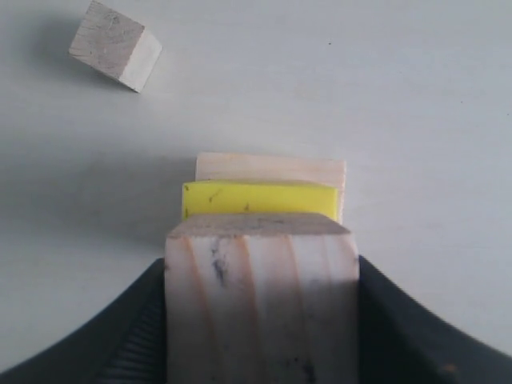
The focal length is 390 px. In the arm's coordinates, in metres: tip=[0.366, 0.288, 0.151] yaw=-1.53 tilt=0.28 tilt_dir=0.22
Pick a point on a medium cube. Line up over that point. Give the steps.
Medium cube: pixel (262, 304)
Spot straight below the gripper: (259, 287)
Gap right in the image ≈ 0.001 m
Gap up in the image ≈ 0.004 m
Image right, in the arm's axes = (cos(yaw), sin(yaw)) = (cos(-1.53), sin(-1.53)) = (0.041, -0.999)
Image up, in the arm's axes = (-sin(yaw), cos(yaw)) = (0.999, 0.041)
Move = gap right · image right + gap up · image up = 0.001 · (0.041, -0.999) + 0.004 · (0.999, 0.041) = (0.004, -0.001) m
Target = tip + move = (0.366, 0.288) + (0.004, -0.001) = (0.370, 0.287) m
Distance to move = √(0.004² + (-0.001)²) = 0.004 m
Lined up before the move (within 0.02 m)? 0.004 < 0.02, so yes
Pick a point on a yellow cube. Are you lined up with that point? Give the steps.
Yellow cube: pixel (258, 201)
Spot straight below the gripper: (259, 287)
Gap right in the image ≈ -0.002 m
Gap up in the image ≈ 0.022 m
Image right, in the arm's axes = (cos(yaw), sin(yaw)) = (cos(-1.53), sin(-1.53)) = (0.041, -0.999)
Image up, in the arm's axes = (-sin(yaw), cos(yaw)) = (0.999, 0.041)
Move = gap right · image right + gap up · image up = -0.002 · (0.041, -0.999) + 0.022 · (0.999, 0.041) = (0.022, 0.003) m
Target = tip + move = (0.366, 0.288) + (0.022, 0.003) = (0.388, 0.291) m
Distance to move = √(0.022² + 0.003²) = 0.022 m
Lined up (within 0.02 m)? 0.022 ≥ 0.02, so no
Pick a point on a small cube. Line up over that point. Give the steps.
Small cube: pixel (116, 45)
Spot straight below the gripper: (259, 287)
Gap right in the image ≈ -0.095 m
Gap up in the image ≈ 0.103 m
Image right, in the arm's axes = (cos(yaw), sin(yaw)) = (cos(-1.53), sin(-1.53)) = (0.041, -0.999)
Image up, in the arm's axes = (-sin(yaw), cos(yaw)) = (0.999, 0.041)
Move = gap right · image right + gap up · image up = -0.095 · (0.041, -0.999) + 0.103 · (0.999, 0.041) = (0.099, 0.099) m
Target = tip + move = (0.366, 0.288) + (0.099, 0.099) = (0.465, 0.387) m
Distance to move = √(0.099² + 0.099²) = 0.140 m
Lined up before the move (within 0.02 m)? 0.140 ≥ 0.02, so no
